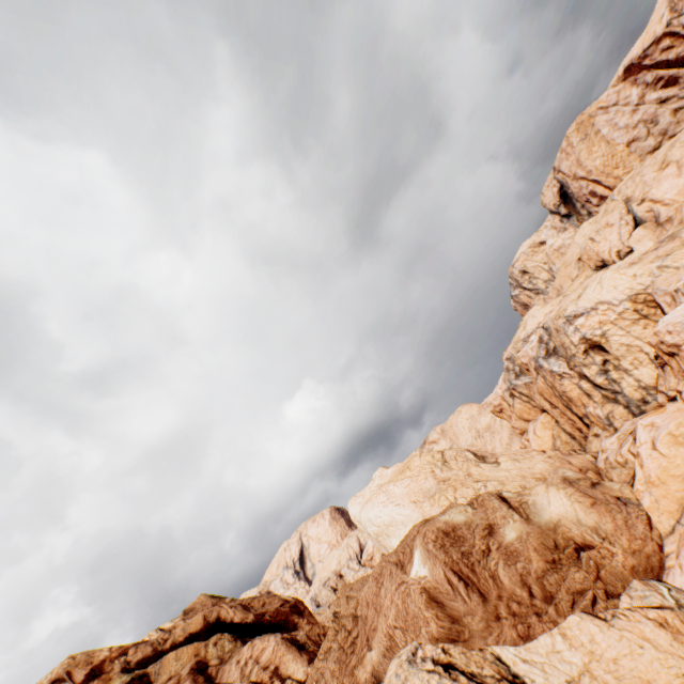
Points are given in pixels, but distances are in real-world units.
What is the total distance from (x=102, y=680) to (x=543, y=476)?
37271 mm

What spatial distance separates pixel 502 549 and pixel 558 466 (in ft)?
42.3

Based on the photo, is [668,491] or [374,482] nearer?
[668,491]

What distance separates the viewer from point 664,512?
2238 centimetres

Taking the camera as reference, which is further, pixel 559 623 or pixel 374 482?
pixel 374 482

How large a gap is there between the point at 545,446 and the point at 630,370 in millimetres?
22666

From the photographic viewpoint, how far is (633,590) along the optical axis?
19344 mm

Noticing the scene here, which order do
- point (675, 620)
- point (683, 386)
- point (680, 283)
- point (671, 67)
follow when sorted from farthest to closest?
point (671, 67) > point (680, 283) > point (683, 386) > point (675, 620)

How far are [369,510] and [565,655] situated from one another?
784 inches

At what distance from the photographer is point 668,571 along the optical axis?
20547 millimetres

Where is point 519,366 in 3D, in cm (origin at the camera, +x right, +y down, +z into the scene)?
(2805, 379, 5391)

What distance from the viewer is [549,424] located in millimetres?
51938

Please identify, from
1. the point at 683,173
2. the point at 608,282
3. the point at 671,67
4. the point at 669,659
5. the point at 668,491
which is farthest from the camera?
the point at 671,67

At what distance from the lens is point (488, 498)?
24.3 meters

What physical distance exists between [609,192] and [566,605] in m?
85.1

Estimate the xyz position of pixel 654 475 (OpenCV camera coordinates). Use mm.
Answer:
(21295, 9064, 23297)

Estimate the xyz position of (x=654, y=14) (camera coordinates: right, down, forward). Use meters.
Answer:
(51.50, -53.97, 56.34)

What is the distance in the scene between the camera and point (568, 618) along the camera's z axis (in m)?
18.6

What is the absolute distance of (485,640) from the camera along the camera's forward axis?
60.5 feet

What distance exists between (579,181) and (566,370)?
6507 centimetres

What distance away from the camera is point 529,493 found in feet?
81.1

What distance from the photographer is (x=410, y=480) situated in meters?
34.3

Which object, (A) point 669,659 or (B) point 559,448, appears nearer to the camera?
(A) point 669,659
